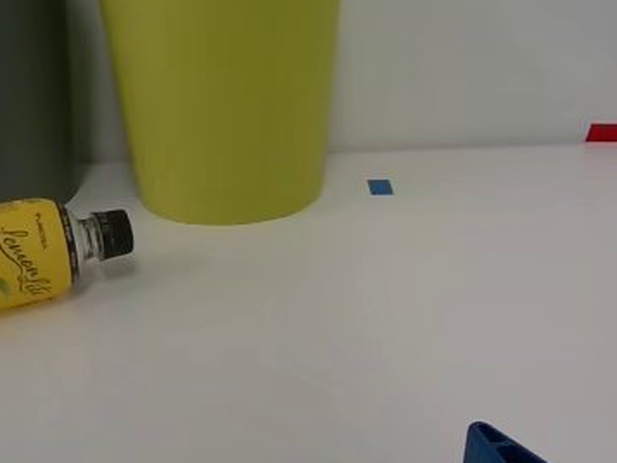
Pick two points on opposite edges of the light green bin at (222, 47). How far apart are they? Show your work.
Actual size ≈ 16.6 cm
Edge pixels: (115, 64), (332, 54)
Size in the image = √((332 − 115)² + (64 − 54)²) = 217 px
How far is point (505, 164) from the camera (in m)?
0.63
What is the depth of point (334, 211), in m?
0.55
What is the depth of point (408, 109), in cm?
67.4
